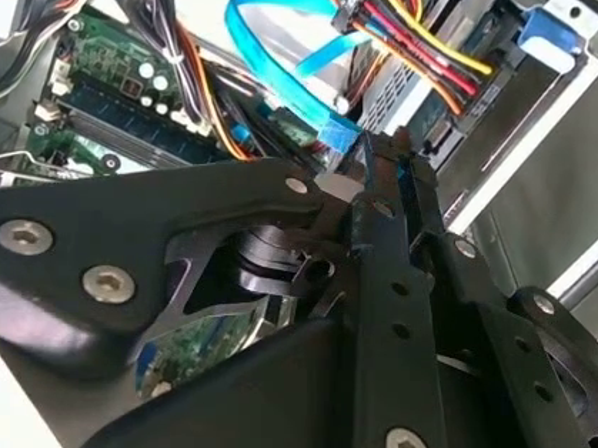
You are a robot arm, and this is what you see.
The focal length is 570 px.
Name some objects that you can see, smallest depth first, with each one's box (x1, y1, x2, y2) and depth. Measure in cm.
1. green circuit board: [67, 11, 180, 106]; 31.0 cm
2. green circuit board: [26, 124, 147, 177]; 34.0 cm
3. green circuit board: [137, 311, 258, 399]; 44.2 cm

